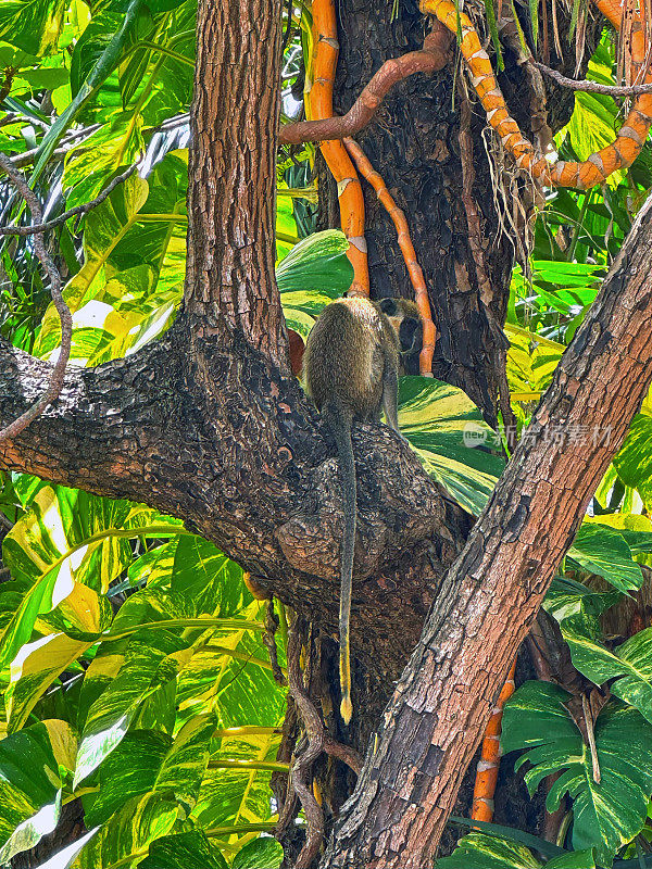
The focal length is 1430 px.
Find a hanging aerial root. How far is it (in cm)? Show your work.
Position in the image: (405, 251)
Opposite edges: (349, 138), (431, 375)
Size in pixels = √((431 − 349)² + (375 − 138)²) = 251 px
True size ≈ 43.6 cm
Depth = focal length × true size / size in pixels = 1430 × 43.6 / 251 = 248.4 cm
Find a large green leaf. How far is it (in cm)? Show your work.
Position in the image: (128, 694)
Opposite edges: (74, 785), (171, 633)
Size in pixels = √((171 − 74)² + (785 − 633)²) = 180 px
True size ≈ 31.8 cm
Depth = focal length × true size / size in pixels = 1430 × 31.8 / 180 = 252.6 cm
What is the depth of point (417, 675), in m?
1.993
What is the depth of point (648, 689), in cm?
218.9
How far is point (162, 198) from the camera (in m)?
2.947
